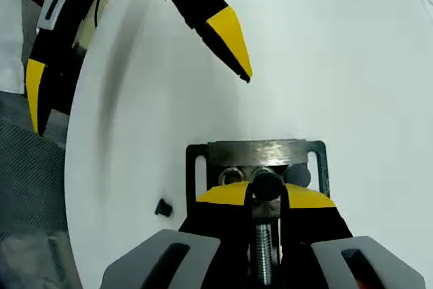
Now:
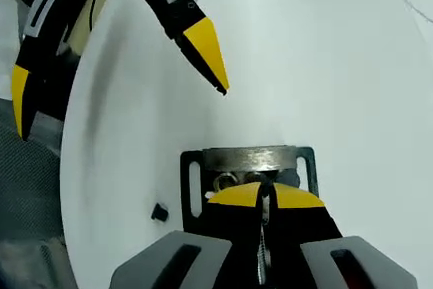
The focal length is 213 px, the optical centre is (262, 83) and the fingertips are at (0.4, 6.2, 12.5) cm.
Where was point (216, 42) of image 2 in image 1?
[239, 30]
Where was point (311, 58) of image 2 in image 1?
[325, 49]
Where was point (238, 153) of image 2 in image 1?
[246, 147]
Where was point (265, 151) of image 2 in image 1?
[274, 145]
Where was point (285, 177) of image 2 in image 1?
[295, 172]
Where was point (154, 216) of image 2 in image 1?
[158, 211]
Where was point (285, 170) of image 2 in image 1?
[295, 165]
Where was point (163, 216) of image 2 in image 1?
[167, 211]
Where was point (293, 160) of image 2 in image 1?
[304, 155]
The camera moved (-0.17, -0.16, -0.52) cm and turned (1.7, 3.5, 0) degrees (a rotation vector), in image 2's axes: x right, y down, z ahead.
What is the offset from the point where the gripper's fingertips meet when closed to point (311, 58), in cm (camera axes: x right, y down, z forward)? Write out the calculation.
Match in image 1: (325, 49)
Lens distortion: small
Without the rotation = (325, 49) rotated by (-1.7, -3.5, 0) degrees = (311, 56)
Disparity in y = 56 - 58 = -2 px, too small to triangulate
Depth by eye ~ 26.7 cm
Right of the camera ~ 6.3 cm
Down from the camera ~ -3.2 cm
Offset = (right, down, depth) - fingertips = (6.3, -3.2, 26.7) - (0.4, 6.2, 12.5) = (5.9, -9.4, 14.2) cm
Would closing now pinch that exact spot? no
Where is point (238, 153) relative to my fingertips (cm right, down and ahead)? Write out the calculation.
Match in image 1: (246, 147)
Lens distortion: small
Without the rotation = (246, 147) rotated by (-1.7, -3.5, 0) degrees = (233, 154)
Disparity in x = 233 - 238 = -5 px, too small to triangulate
Depth by eye ~ 16.6 cm
Right of the camera ~ -2.0 cm
Down from the camera ~ 5.7 cm
Offset = (right, down, depth) - fingertips = (-2.0, 5.7, 16.6) - (0.4, 6.2, 12.5) = (-2.4, -0.5, 4.1) cm
Would closing now pinch that exact spot? no
